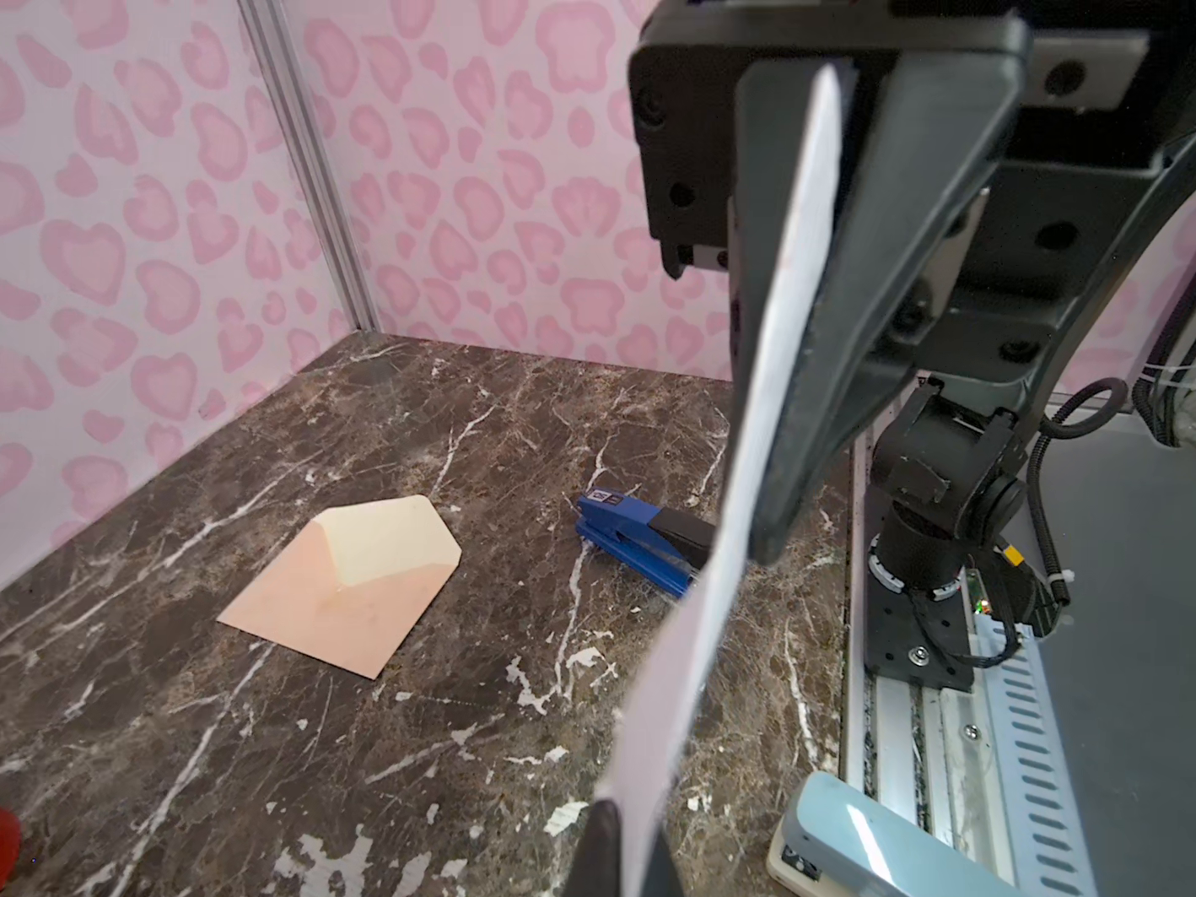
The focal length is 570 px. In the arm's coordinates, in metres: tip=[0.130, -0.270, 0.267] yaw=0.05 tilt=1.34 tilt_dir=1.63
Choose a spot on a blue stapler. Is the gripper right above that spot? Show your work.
Blue stapler: pixel (644, 534)
Where the gripper would land: (612, 833)
Offset right in the picture ~ 0.018 m
Offset up in the picture ~ 0.299 m
Picture right, in the arm's axes = (cos(yaw), sin(yaw)) = (cos(0.05), sin(0.05)) = (0.999, 0.050)
Picture up, in the arm's axes = (-sin(yaw), cos(yaw)) = (-0.050, 0.999)
Move = offset right * picture right + offset up * picture up = 0.018 * (0.999, 0.050) + 0.299 * (-0.050, 0.999) = (0.003, 0.300) m
Goal = tip + move = (0.130, -0.270) + (0.003, 0.300) = (0.133, 0.030) m
Distance to move = sqrt(0.003**2 + 0.300**2) = 0.300 m
Lined up (within 0.02 m)? 0.300 >= 0.02, so no
